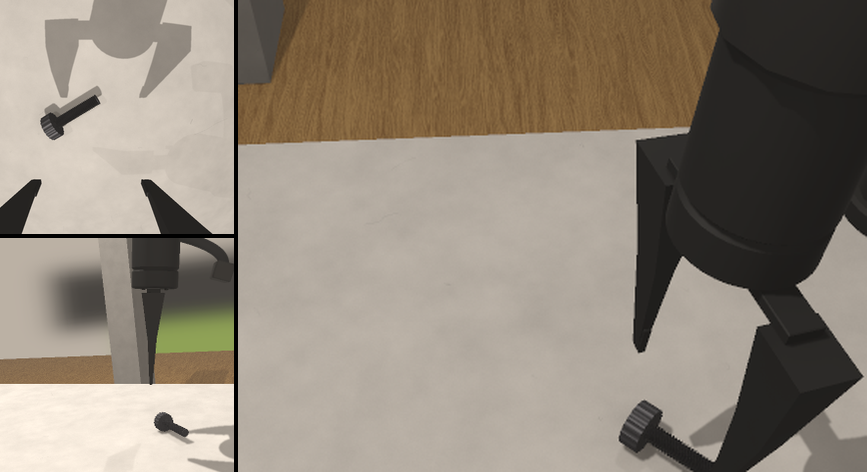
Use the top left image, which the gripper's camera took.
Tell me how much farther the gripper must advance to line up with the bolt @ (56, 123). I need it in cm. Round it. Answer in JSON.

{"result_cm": 8}

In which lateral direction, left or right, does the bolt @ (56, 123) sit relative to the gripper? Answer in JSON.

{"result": "left"}

